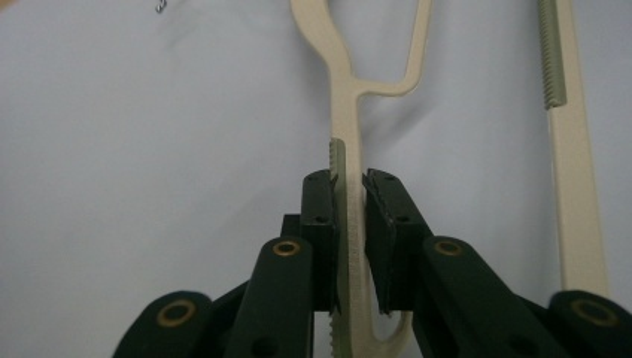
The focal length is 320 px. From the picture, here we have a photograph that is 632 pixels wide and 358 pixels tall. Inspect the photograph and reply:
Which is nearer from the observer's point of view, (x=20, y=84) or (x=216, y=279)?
(x=216, y=279)

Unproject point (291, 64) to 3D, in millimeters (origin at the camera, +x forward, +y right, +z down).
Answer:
(165, -13, -58)

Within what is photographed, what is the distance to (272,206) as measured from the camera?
0.446ft

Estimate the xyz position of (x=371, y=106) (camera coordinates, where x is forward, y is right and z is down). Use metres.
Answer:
(0.149, 0.025, -0.033)

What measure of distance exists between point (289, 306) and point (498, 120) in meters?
0.125

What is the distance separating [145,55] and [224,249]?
128 mm

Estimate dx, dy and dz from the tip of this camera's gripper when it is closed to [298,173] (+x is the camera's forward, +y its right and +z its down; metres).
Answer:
(0.027, -0.017, -0.010)

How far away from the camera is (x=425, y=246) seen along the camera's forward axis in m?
0.071

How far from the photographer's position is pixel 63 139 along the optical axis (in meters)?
0.168

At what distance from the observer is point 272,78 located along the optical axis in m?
0.164

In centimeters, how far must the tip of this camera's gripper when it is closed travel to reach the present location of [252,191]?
4.6

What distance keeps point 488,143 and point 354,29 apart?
0.295 feet

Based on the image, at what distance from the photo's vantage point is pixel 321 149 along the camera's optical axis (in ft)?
0.470

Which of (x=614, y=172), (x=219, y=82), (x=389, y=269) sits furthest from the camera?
(x=219, y=82)

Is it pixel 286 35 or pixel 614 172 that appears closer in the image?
pixel 614 172

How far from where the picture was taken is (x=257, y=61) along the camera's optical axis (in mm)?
170

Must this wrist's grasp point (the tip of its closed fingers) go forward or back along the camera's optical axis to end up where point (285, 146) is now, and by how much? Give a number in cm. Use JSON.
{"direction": "forward", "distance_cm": 3.3}

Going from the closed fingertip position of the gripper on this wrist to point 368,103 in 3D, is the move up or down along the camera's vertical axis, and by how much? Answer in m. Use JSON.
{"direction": "up", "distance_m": 0.042}

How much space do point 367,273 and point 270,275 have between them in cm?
3.4

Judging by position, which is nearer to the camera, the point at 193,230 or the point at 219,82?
the point at 193,230

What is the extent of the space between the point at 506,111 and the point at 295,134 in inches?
3.63

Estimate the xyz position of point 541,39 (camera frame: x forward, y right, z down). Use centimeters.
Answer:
(11.1, 7.8, -4.8)

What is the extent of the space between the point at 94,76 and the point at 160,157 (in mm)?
76

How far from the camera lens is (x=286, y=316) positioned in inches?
2.09

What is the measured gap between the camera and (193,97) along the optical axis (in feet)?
0.546

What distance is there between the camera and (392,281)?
78mm

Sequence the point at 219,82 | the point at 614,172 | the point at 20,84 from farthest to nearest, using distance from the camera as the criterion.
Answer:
1. the point at 20,84
2. the point at 219,82
3. the point at 614,172
